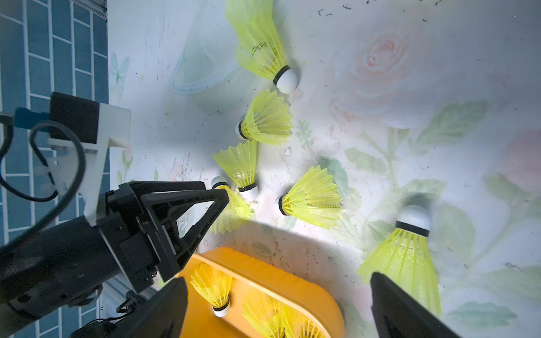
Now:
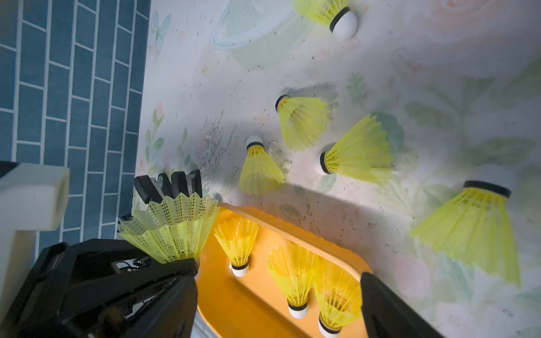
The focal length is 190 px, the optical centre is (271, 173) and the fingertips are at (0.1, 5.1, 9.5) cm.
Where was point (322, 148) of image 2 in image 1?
[282, 189]
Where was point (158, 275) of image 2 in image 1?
out of view
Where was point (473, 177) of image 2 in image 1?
[400, 219]
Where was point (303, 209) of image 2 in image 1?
[272, 246]
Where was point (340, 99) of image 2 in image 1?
[291, 144]
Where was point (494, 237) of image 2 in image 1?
[416, 272]
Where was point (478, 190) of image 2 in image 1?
[404, 231]
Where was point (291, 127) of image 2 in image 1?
[253, 169]
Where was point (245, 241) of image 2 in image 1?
[222, 285]
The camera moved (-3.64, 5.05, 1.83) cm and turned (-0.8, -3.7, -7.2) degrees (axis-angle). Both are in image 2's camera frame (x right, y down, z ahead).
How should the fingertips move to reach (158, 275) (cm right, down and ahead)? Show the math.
Match in image 1: out of view, so can't triangulate
Depth by eye ≈ 13.8 cm
Right of the camera ≈ -8.2 cm
Down from the camera ≈ 6.9 cm
Offset = (right, down, depth) - fingertips = (-8.2, 6.9, 13.8) - (0.1, 5.1, 9.5) = (-8.3, 1.8, 4.3) cm
Between the fingers? no
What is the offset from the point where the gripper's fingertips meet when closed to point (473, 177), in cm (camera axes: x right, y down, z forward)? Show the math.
Match in image 1: (400, 219)
Lens distortion: small
Without the rotation = (400, 219) rotated by (0.8, 3.7, 7.2) degrees = (411, 236)
Disparity in x = 411 - 473 = -62 px
Pixels from centre = 411 - 271 = 140 px
Depth = (focal length · move right - pixels from centre · move ahead) / disparity = (190 · (-3.64) - 140 · 1.83) / (-62) = (-691.6 - 256.2) / (-62) = -947.8 / (-62) = 15.3 cm
Right of the camera = (x - centre x) · depth / focal length = (473 - 271) · 15.3 / 190 = 16.3 cm
Down from the camera = (y - centre y) · depth / focal length = (177 - 173) · 15.3 / 190 = 0.3 cm
Offset = (right, down, depth) - fingertips = (16.3, 0.3, 15.3) - (0.1, 5.1, 9.5) = (16.2, -4.8, 5.8) cm
Between the fingers? no
